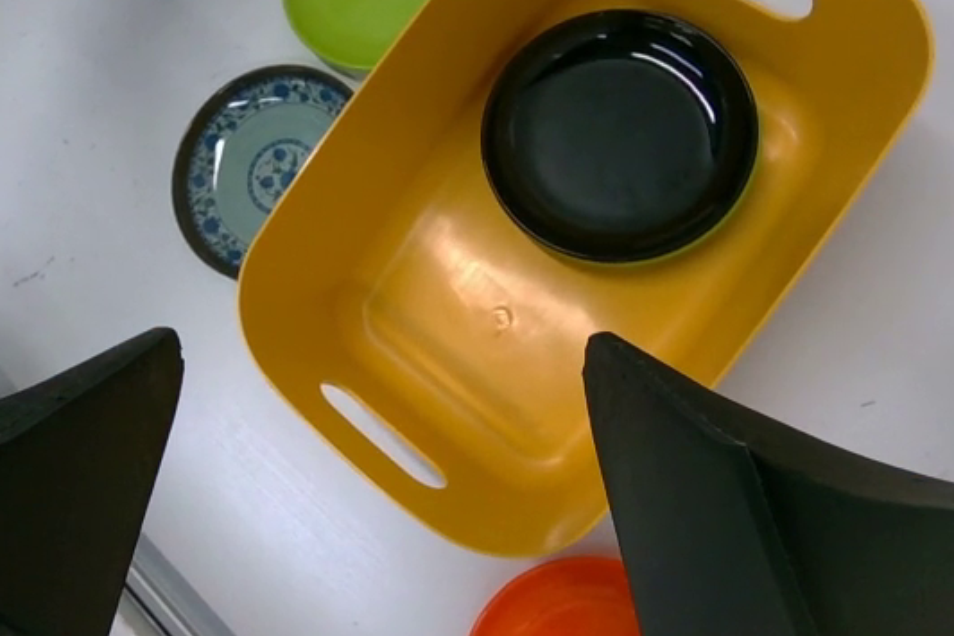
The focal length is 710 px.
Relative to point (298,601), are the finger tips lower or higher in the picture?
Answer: higher
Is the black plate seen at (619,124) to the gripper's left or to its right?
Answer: right
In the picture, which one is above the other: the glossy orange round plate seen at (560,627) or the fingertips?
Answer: the fingertips
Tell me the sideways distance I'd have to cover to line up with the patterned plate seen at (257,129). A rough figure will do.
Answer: left 4 in
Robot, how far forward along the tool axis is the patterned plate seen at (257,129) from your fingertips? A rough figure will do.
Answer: 12 in
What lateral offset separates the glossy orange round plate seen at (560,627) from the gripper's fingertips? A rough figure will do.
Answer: right 4 in
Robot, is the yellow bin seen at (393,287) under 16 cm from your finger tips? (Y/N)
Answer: N
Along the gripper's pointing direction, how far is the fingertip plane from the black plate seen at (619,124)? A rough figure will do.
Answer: 9 in
